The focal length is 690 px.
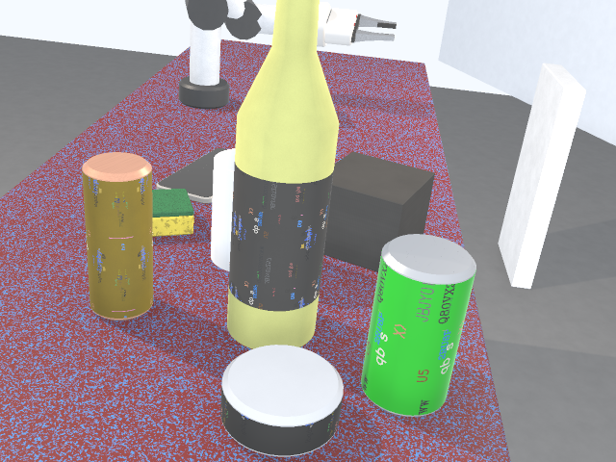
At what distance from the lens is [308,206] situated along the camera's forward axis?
0.51 m

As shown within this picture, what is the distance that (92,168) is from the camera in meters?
0.53

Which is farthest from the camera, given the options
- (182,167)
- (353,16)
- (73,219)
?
(353,16)

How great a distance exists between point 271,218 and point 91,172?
143mm

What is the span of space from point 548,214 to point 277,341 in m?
2.06

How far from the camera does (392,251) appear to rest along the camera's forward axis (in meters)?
0.48

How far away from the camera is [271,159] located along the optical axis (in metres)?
0.49

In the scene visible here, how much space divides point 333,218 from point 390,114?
21.29 inches

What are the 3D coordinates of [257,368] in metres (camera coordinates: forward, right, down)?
(0.487, -0.036, 0.097)

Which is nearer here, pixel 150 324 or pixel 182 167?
pixel 150 324

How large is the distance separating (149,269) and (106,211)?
0.231ft

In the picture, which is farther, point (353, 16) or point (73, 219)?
point (353, 16)

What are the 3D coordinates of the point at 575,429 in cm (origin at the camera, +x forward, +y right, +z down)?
(189.3, 73.3, 54.6)

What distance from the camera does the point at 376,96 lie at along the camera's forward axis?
127.8cm

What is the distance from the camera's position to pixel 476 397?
536 mm

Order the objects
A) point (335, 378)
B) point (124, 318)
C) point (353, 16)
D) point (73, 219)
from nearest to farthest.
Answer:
point (335, 378)
point (124, 318)
point (73, 219)
point (353, 16)

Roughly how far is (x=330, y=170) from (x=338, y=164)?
0.22 metres

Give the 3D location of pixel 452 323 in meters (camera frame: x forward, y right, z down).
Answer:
(0.473, 0.099, 0.064)

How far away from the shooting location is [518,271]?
2.53 m

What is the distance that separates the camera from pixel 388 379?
19.49 inches

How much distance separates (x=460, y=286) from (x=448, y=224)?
361 millimetres

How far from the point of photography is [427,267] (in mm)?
461

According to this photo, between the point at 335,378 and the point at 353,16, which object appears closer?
the point at 335,378
